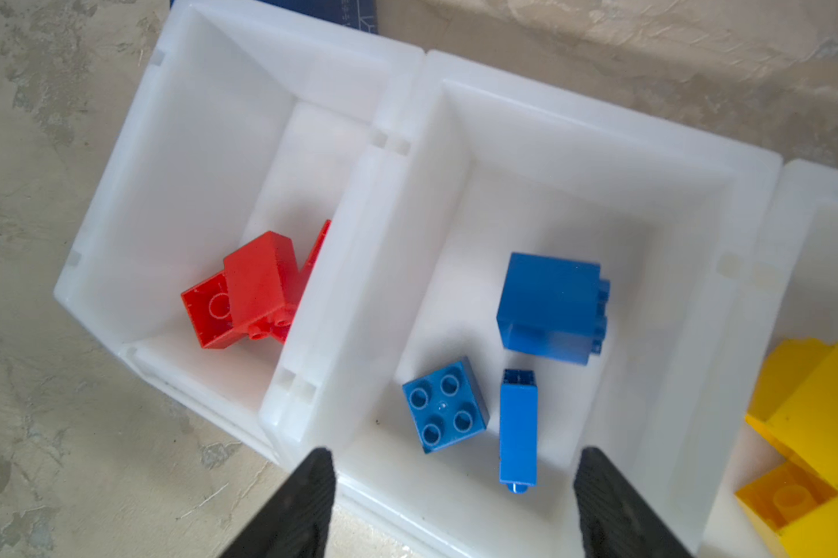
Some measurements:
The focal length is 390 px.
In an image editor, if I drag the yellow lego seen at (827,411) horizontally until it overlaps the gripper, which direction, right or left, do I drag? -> left
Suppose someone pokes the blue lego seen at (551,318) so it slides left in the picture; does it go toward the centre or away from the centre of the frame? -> toward the centre
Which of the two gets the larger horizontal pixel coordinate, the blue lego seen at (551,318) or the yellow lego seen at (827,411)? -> the yellow lego
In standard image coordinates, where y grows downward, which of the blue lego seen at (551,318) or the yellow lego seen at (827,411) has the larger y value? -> the yellow lego
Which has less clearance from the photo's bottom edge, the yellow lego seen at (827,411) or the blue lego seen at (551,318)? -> the yellow lego
